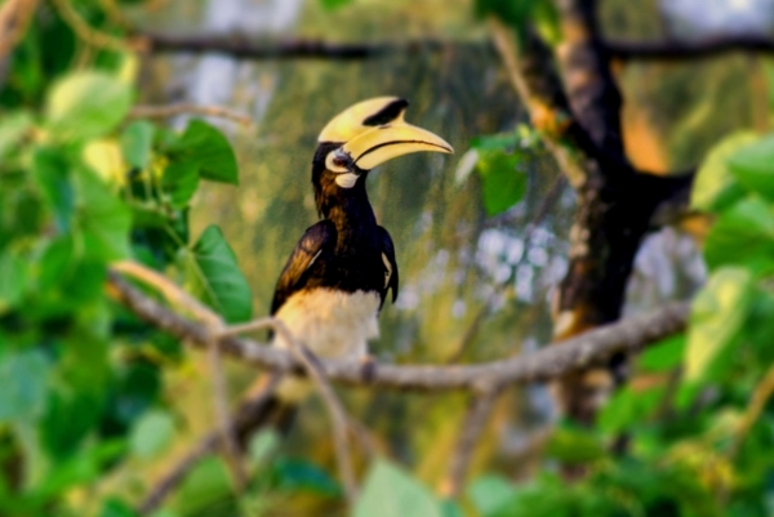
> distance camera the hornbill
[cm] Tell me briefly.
Roughly 177 cm.
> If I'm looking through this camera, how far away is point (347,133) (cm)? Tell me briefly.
178 cm or so.
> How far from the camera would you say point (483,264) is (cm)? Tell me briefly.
210 cm or so.
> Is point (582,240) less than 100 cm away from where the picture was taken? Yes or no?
no
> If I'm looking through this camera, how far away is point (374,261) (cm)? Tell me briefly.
Its depth is about 176 cm.
